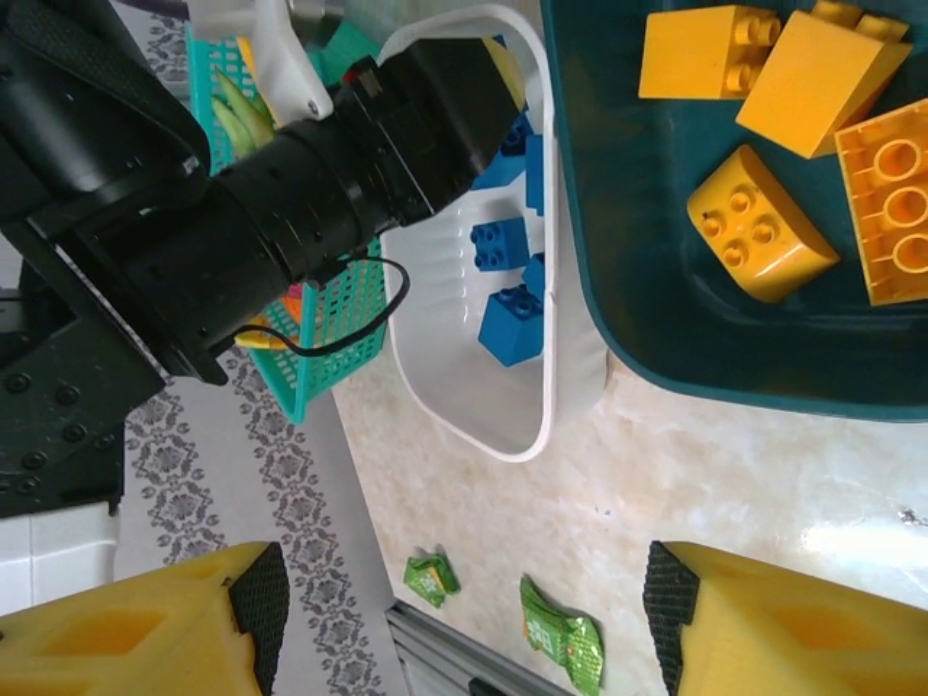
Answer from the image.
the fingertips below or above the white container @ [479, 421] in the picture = Below
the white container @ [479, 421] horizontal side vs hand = Right
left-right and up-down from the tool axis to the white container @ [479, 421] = Right 1.1cm, down 13.6cm
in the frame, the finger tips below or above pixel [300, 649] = Above
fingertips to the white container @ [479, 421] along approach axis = 25.9cm
